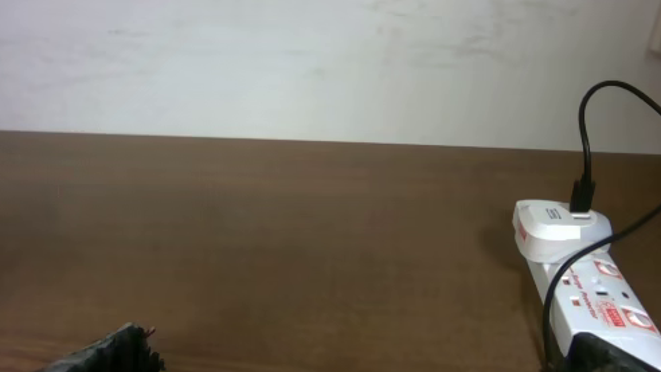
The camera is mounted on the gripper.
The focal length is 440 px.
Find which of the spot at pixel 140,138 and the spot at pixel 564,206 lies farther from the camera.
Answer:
The spot at pixel 140,138 is further away.
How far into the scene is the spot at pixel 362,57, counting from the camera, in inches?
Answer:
About 22.7 inches.
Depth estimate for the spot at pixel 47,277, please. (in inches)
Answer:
The camera is 15.3 inches from the spot at pixel 47,277.
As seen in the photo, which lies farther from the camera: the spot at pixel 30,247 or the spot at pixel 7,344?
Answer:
The spot at pixel 30,247 is deeper.
